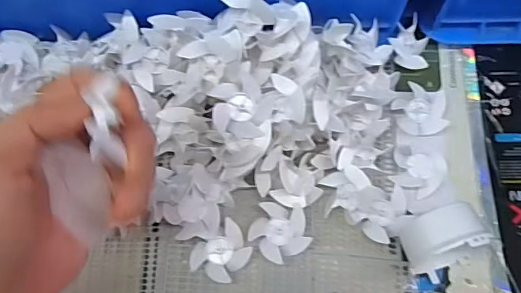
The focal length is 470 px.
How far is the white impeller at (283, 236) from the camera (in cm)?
31.2
